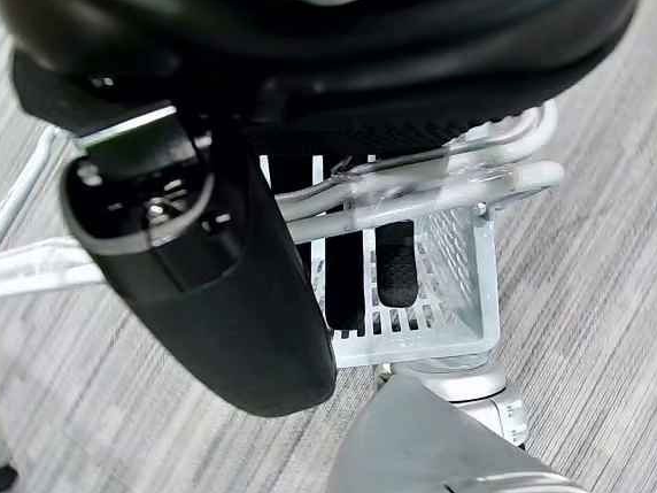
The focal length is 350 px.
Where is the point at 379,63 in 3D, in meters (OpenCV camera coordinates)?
(0.008, -0.028, 0.055)

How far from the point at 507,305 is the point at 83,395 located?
0.825m

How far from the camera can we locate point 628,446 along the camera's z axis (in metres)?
0.513

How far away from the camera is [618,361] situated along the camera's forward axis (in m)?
0.536

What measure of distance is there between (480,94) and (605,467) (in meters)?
0.702

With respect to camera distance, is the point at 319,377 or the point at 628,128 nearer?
the point at 319,377

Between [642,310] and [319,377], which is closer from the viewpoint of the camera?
[319,377]

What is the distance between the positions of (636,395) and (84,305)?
3.304 feet

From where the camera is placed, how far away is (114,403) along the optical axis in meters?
0.657

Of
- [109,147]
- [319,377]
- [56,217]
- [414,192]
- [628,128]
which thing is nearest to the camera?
[109,147]

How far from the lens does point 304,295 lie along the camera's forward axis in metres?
0.074

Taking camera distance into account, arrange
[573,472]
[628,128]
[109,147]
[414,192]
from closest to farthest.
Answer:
[109,147], [414,192], [573,472], [628,128]

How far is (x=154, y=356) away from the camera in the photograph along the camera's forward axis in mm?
660

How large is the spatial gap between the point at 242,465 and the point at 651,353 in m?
0.693

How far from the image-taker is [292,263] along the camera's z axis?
6.8 cm

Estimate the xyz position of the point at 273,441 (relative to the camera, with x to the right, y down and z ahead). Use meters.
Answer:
(-0.098, 0.347, 0.593)

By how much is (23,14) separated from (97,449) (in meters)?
0.850

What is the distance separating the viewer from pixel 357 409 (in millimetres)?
580

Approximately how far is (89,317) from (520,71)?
0.852 metres

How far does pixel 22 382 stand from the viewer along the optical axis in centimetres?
70.0

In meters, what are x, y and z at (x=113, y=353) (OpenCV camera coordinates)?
(-0.437, 0.216, 0.677)

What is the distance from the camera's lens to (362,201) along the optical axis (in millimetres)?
110

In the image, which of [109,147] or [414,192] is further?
[414,192]
